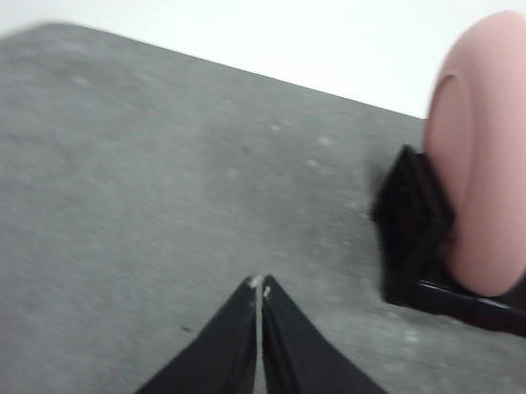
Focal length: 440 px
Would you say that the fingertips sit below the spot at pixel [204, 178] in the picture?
yes

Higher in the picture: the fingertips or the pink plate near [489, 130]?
the pink plate near [489, 130]

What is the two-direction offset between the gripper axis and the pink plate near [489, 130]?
right by 13.0 centimetres, up by 1.3 centimetres

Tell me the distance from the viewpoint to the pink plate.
25.0 centimetres

